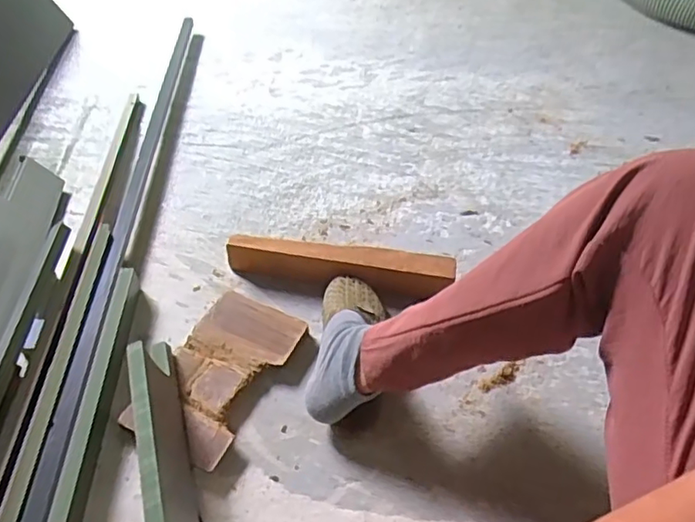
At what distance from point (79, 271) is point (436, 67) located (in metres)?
0.88

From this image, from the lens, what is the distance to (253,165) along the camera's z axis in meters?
1.01

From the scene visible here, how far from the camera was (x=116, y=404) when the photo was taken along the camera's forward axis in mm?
657

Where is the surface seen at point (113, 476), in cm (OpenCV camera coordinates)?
(-25.7, 23.6, 62.0)

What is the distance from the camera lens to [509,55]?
1.32 meters

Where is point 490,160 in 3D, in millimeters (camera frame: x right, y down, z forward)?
(260, -182, 1036)

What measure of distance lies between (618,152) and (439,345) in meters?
0.74

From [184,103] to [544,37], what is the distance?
0.88 meters

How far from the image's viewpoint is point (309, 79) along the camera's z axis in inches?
48.39

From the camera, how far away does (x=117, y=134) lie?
1055 millimetres

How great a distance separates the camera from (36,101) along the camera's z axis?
3.751ft

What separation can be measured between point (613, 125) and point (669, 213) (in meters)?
0.83

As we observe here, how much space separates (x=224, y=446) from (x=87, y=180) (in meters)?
0.57

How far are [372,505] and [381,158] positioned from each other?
0.62 meters

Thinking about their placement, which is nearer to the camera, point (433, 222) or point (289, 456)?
point (289, 456)

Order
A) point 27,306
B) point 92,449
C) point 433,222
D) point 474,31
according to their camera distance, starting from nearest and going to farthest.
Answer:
point 92,449
point 27,306
point 433,222
point 474,31

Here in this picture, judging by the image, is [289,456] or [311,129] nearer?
[289,456]

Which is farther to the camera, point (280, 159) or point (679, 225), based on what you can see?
point (280, 159)

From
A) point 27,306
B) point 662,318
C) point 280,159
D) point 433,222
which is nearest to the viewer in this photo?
point 662,318

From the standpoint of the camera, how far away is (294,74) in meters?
1.25

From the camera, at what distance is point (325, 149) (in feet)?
3.44

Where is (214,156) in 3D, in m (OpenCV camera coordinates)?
(-0.239, -0.188, 1.025)

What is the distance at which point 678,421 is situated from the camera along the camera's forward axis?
0.37 m
